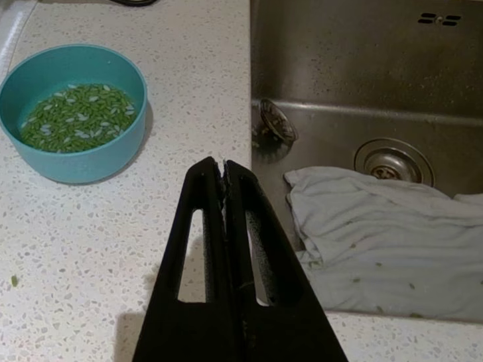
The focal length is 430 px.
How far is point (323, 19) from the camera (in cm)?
53.1
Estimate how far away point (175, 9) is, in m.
0.45
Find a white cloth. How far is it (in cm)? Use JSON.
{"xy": [415, 252], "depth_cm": 55.2}
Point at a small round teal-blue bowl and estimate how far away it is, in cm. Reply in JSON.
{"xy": [62, 66], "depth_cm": 35.7}
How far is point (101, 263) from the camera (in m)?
0.32
